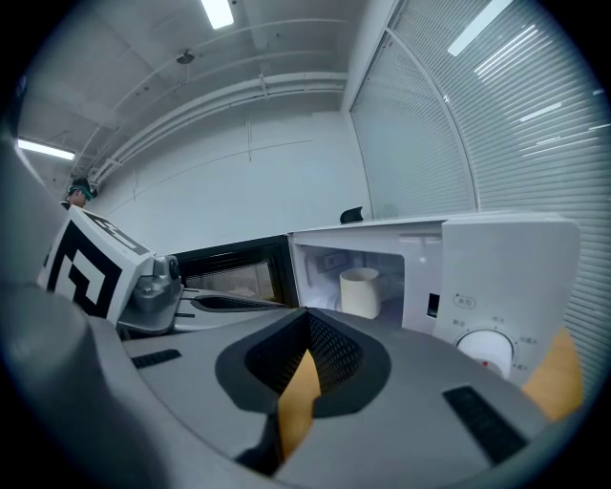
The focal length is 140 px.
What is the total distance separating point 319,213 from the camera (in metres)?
1.858

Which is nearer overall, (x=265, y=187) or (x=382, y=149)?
(x=382, y=149)

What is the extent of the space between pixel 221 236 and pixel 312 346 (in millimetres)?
2081

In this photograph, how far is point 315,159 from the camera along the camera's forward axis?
1.824 m

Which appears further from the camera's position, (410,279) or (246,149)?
(246,149)

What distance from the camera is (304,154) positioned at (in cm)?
182.1

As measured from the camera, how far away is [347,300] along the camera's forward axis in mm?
291

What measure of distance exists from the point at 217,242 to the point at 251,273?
1.812 metres

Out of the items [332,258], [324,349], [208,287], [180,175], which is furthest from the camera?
[180,175]

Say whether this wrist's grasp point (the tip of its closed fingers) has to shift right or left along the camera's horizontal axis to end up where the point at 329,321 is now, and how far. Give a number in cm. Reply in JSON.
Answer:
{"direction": "right", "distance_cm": 2.1}

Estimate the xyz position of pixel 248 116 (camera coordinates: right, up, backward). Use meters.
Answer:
(-0.909, 1.952, -1.743)

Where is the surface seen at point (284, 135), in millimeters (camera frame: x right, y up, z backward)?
(-331, 1531, -1801)

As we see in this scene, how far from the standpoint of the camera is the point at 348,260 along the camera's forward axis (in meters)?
0.511

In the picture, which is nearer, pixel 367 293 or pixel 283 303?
pixel 367 293

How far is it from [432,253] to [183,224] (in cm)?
257.5

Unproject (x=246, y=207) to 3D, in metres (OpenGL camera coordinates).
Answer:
(-0.801, 0.443, -1.815)

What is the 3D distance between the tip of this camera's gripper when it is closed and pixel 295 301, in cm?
32.1

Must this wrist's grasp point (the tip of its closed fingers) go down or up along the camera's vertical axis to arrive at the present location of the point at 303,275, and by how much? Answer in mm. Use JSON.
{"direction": "down", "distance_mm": 44}

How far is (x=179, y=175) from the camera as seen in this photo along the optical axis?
1727 mm

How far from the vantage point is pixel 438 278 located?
97 mm

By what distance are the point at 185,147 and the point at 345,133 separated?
8.397 feet

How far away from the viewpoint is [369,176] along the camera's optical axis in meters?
1.518

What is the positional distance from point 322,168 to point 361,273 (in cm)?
185.3

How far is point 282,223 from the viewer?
72.81 inches

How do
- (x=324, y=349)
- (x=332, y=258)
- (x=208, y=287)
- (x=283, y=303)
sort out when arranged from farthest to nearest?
(x=332, y=258)
(x=283, y=303)
(x=208, y=287)
(x=324, y=349)

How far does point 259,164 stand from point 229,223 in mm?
897

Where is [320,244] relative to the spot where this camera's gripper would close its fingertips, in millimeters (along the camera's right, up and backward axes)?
(32, 47, -158)
